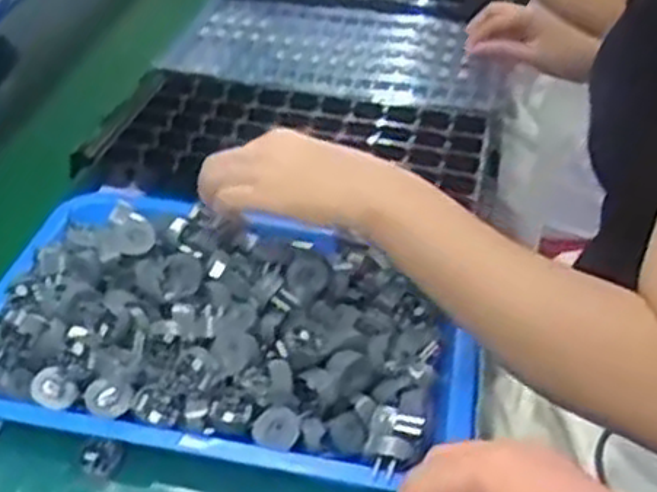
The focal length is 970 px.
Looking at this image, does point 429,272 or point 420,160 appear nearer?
point 429,272

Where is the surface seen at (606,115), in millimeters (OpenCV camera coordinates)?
(218, -103, 796)

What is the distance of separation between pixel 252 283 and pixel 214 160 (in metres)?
0.089

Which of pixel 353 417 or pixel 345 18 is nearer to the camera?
pixel 353 417

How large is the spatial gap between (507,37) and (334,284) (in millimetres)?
464

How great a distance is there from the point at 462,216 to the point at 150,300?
20.6cm

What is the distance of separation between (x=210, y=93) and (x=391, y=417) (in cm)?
48.3

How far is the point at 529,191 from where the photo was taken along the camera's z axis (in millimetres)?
1239

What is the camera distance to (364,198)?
645 millimetres

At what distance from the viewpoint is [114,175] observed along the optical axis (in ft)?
2.787

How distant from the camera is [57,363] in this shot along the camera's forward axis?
598 millimetres

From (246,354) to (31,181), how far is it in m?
0.990

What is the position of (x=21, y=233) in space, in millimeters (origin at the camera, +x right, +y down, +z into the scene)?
(-471, -19, 1453)

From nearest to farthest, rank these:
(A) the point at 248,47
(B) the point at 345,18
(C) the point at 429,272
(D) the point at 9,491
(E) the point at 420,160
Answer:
(D) the point at 9,491 < (C) the point at 429,272 < (E) the point at 420,160 < (A) the point at 248,47 < (B) the point at 345,18

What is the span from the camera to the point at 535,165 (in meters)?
1.232

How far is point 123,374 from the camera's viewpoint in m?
0.577

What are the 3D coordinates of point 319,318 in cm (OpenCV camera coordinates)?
(-0.6, 4.9, 65.8)

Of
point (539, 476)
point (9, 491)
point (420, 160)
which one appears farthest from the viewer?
point (420, 160)

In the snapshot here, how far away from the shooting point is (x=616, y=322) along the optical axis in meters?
0.583

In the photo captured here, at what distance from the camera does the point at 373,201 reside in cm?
64.0

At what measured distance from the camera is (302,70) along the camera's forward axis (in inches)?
41.13

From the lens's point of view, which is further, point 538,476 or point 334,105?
point 334,105

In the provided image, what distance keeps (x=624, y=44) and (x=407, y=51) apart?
39.8 centimetres
